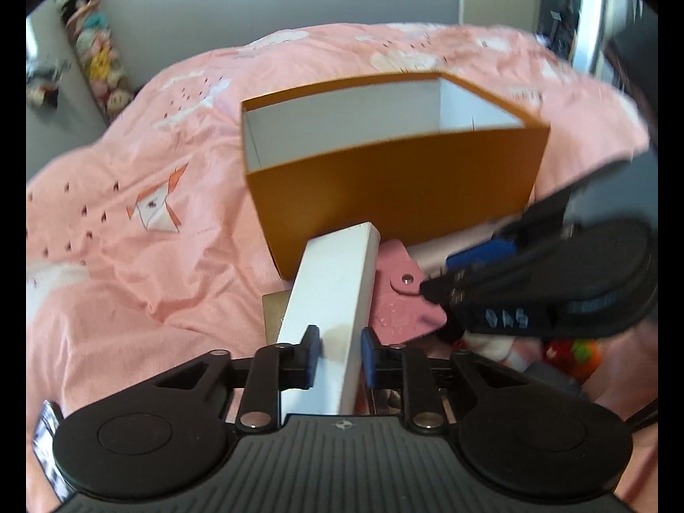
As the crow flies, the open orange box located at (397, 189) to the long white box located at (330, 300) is 11.7 centimeters.
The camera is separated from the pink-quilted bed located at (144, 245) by 30.4 centimeters.
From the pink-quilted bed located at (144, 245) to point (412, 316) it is 31.7 centimeters.
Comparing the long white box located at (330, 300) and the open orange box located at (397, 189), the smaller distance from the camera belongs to the long white box.
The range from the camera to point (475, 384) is 7.1 centimeters.
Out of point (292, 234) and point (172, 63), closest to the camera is point (292, 234).
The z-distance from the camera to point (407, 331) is 20.4 centimeters.
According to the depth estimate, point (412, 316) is 21.2 centimeters from the camera.
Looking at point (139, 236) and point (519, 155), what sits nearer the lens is point (519, 155).
